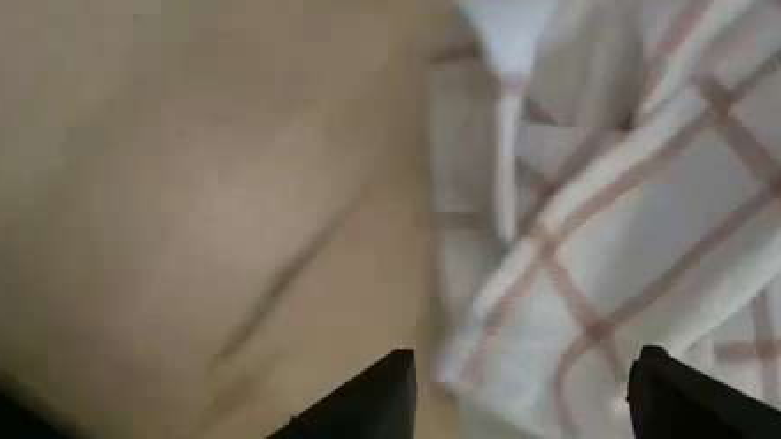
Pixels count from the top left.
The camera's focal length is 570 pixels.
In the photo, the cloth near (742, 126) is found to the right of the gripper.
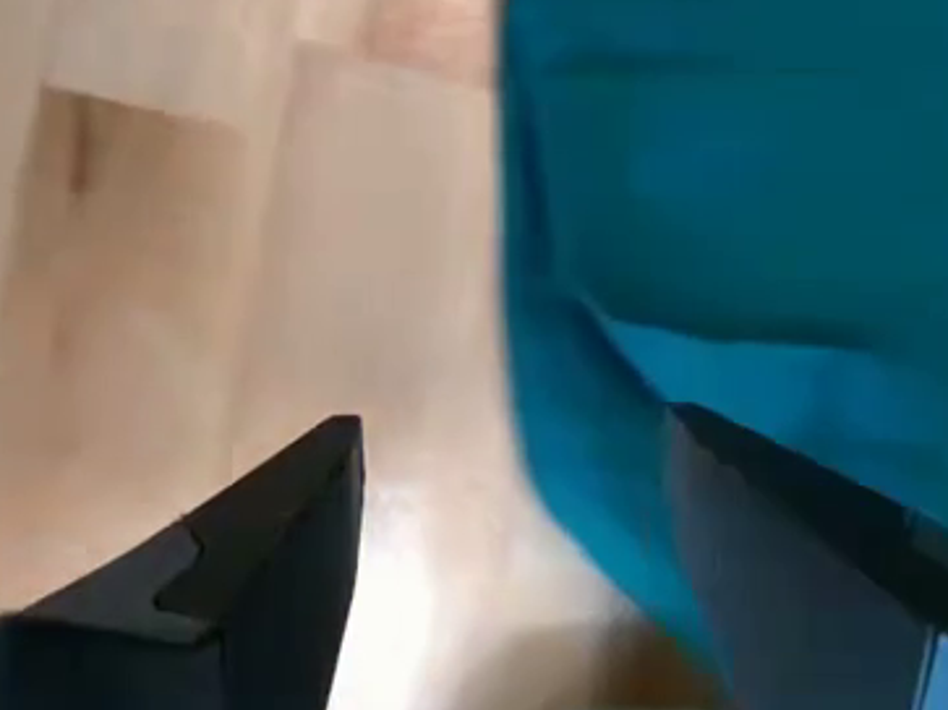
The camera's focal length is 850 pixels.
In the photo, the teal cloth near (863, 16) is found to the right of the gripper.
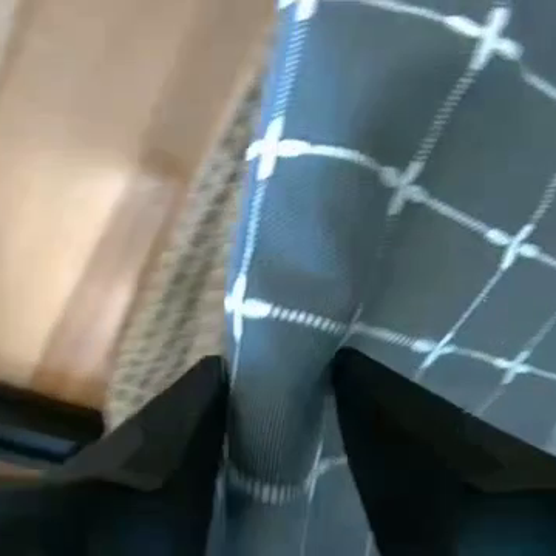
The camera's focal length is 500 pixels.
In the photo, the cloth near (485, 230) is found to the right of the gripper.
